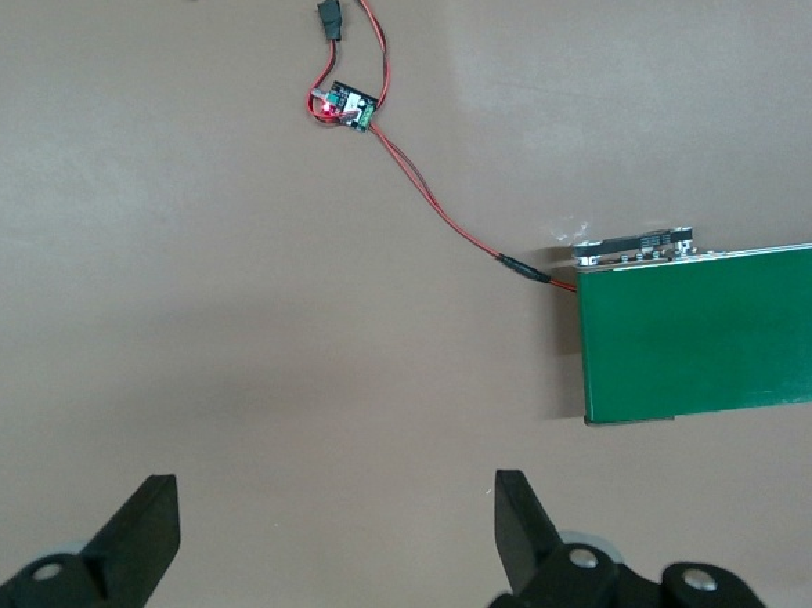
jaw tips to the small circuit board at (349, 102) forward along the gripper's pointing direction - 39.2 centimeters.
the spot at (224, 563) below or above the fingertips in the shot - Below.
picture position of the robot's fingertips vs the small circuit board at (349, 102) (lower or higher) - Lower.
